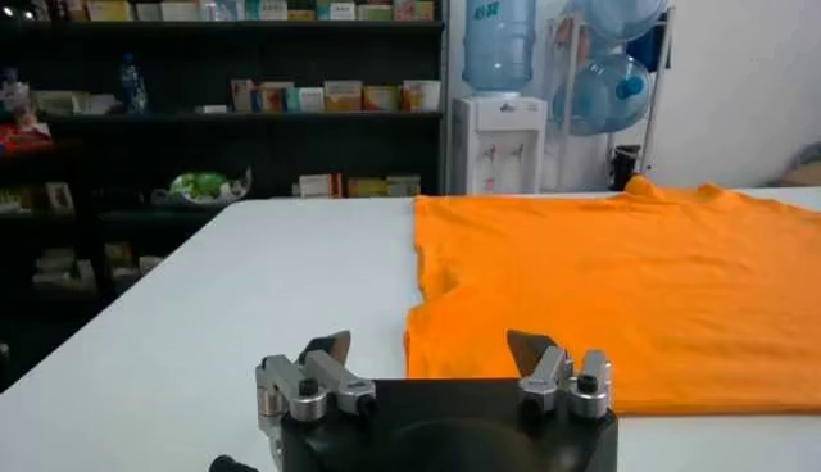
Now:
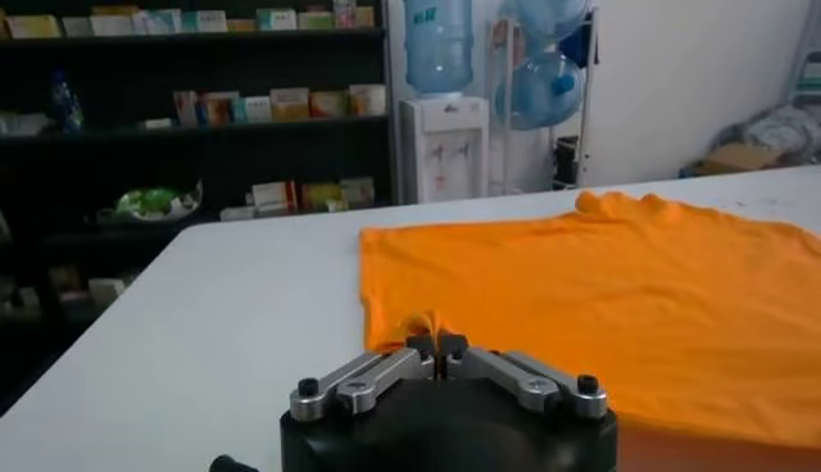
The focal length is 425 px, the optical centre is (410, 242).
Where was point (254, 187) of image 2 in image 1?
[301, 178]
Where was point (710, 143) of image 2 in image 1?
[788, 161]
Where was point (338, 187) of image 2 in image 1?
[384, 183]
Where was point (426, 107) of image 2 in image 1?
[481, 104]
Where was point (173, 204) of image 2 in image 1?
[223, 189]
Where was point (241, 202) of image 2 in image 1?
[288, 192]
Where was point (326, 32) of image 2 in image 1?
[384, 24]
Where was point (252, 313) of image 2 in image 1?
[295, 289]
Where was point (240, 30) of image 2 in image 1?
[300, 19]
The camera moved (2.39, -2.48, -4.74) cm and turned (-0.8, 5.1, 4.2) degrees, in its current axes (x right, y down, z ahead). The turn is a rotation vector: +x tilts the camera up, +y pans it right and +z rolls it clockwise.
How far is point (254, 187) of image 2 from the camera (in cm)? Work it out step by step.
Same point in image 1: (301, 178)
Lens distortion: small
Without the rotation = (301, 178) rotated by (0.8, -5.1, -4.2) degrees = (255, 180)
Shift in y = 180 − 187 = -7 px, too small to triangulate
Depth by eye ≈ 177.4 cm
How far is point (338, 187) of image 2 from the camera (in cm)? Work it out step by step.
Same point in image 1: (384, 183)
Lens distortion: small
Without the rotation = (384, 183) rotated by (0.8, -5.1, -4.2) degrees = (341, 180)
Shift in y = 180 − 187 = -7 px, too small to triangulate
Depth by eye ≈ 185.5 cm
